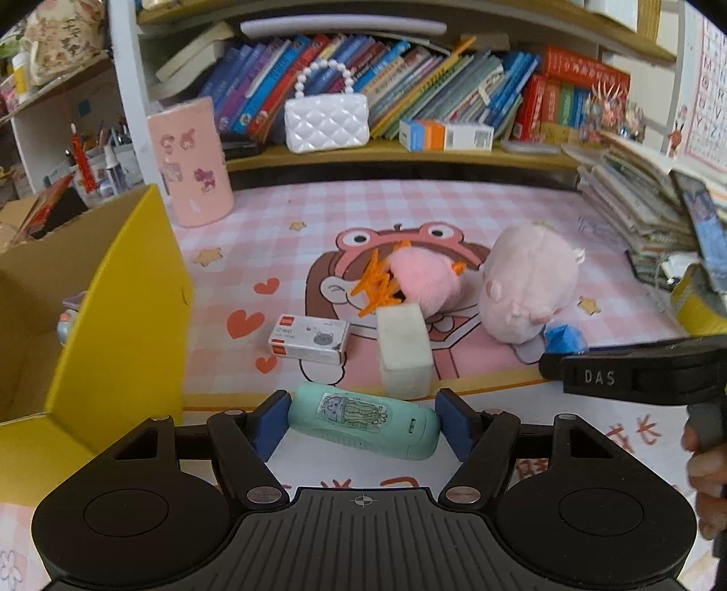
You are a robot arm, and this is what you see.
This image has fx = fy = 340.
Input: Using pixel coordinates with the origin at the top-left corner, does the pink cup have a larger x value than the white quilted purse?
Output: no
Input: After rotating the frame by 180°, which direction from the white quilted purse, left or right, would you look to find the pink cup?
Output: right
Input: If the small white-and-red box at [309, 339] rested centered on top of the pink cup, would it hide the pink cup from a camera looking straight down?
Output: no
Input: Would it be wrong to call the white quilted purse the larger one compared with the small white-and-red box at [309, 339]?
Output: no
